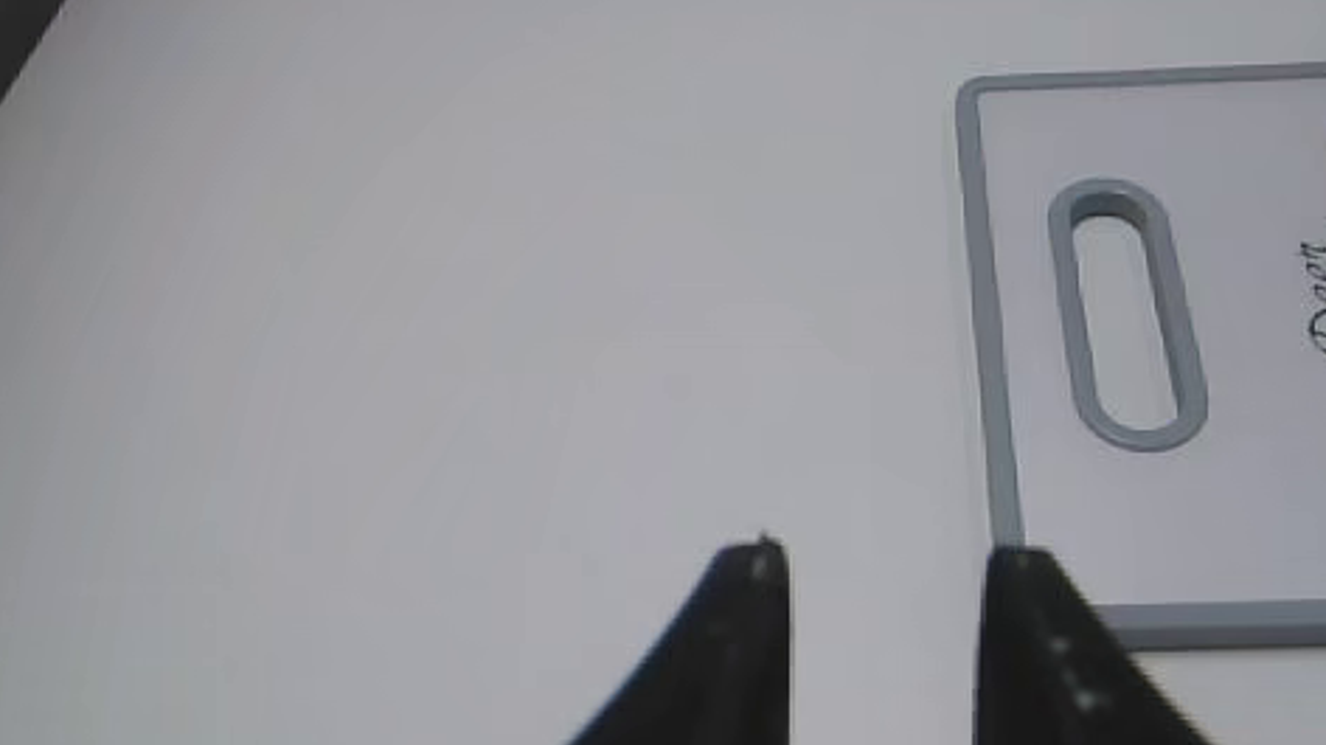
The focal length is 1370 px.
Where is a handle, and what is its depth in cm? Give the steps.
Position in the image: (1091, 201)
Opposite edges: (1062, 327), (1186, 303)
Size in the image = √((1186 - 1062)² + (327 - 303)²) = 126 px
Physical size ≈ 4.0 cm
Distance from the camera = focal length × physical size / size in the image = 1370 × 4.0 / 126 = 43.5 cm
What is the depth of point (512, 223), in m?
0.488
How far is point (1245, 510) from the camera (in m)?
0.389
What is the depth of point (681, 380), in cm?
43.7
